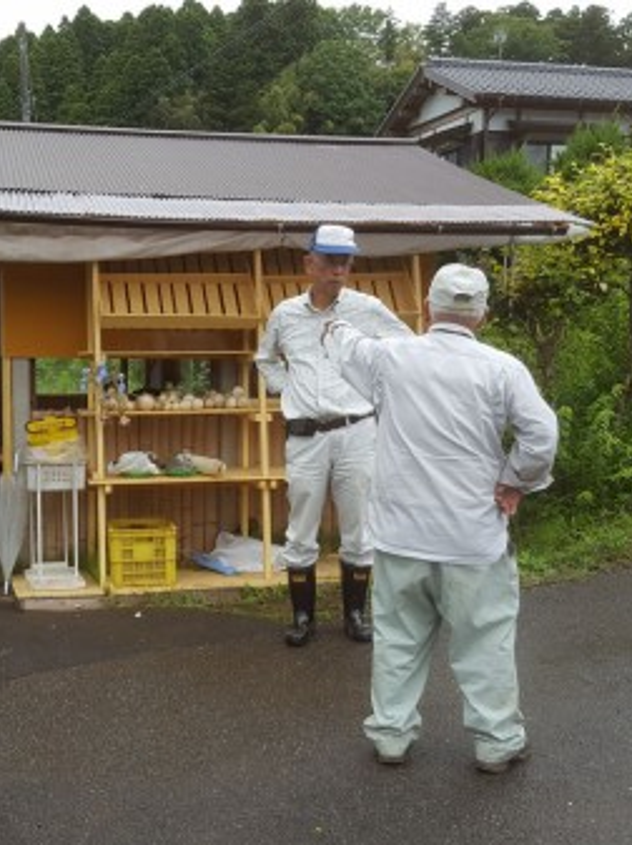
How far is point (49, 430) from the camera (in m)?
7.566
